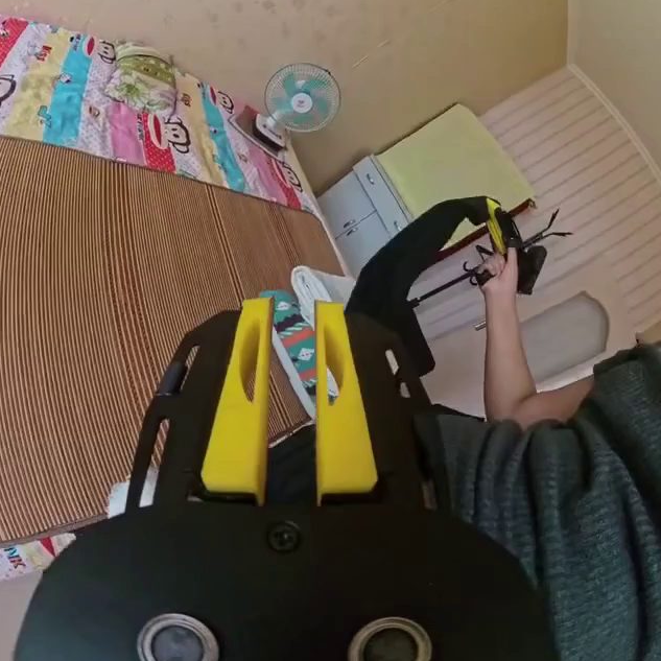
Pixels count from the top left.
camera to the small teal fan longer than camera to pixel 47,307? True or false?
True.
